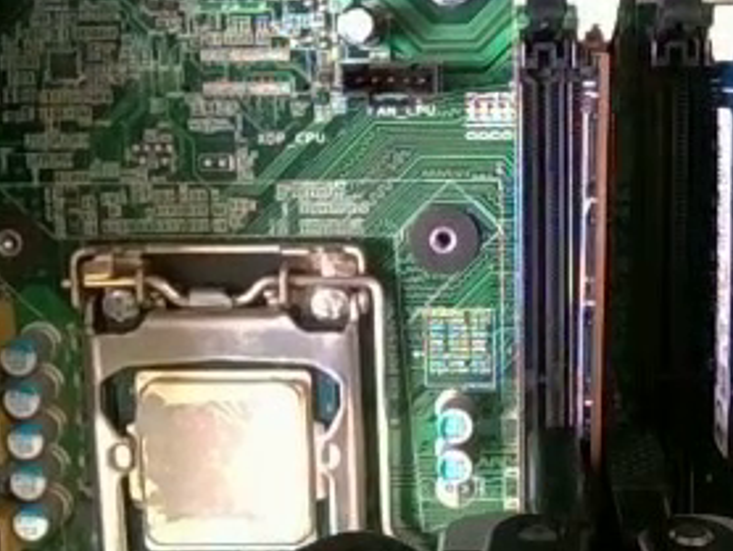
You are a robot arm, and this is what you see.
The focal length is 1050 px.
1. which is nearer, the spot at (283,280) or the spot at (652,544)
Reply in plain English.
Between the spot at (652,544) and the spot at (283,280), the nearer to the camera turns out to be the spot at (652,544).
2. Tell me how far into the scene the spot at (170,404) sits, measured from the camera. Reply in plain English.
The camera is separated from the spot at (170,404) by 0.186 m.
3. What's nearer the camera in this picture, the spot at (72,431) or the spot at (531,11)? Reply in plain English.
Between the spot at (72,431) and the spot at (531,11), the lens is nearest to the spot at (531,11).
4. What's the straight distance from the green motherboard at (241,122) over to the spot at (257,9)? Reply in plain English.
The spot at (257,9) lies at a distance from the green motherboard at (241,122) of about 0.019 m.
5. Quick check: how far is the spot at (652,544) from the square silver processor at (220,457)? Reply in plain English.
From the spot at (652,544) to the square silver processor at (220,457) it is 0.089 m.
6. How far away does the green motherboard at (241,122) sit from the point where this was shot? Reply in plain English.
From the viewpoint of this photo, the green motherboard at (241,122) is 0.179 m away.
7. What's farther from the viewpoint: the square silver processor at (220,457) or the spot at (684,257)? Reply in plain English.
Between the spot at (684,257) and the square silver processor at (220,457), the one that lies farther from the camera is the square silver processor at (220,457).
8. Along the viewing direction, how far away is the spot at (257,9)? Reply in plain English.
Measured from the camera, the spot at (257,9) is 0.175 m away.
